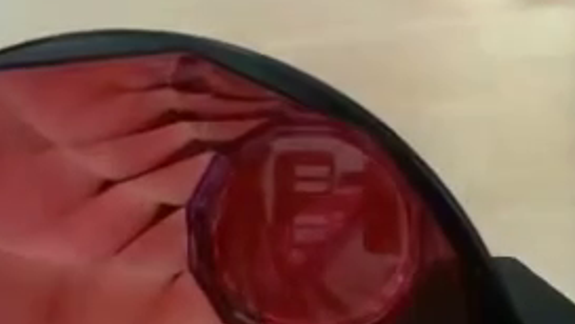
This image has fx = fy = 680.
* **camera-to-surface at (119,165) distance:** 119mm.
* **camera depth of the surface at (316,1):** 191mm.
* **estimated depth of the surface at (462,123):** 190mm.
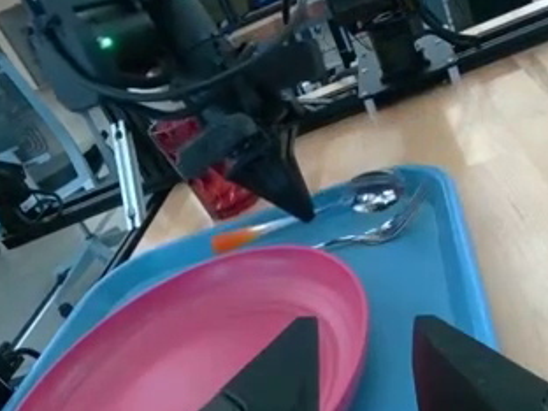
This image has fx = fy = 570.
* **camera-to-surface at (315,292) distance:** 391mm.
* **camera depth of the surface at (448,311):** 340mm.
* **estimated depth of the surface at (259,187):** 458mm.
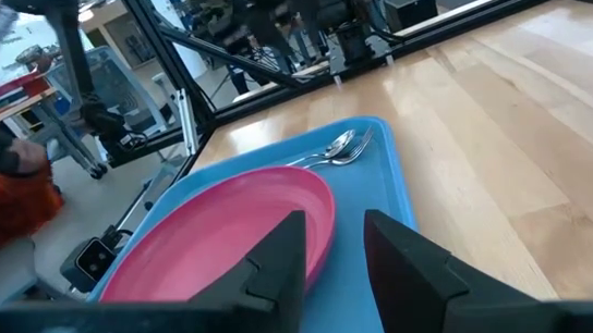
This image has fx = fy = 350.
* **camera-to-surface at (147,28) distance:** 699mm.
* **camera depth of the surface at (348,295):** 285mm.
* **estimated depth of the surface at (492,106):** 417mm.
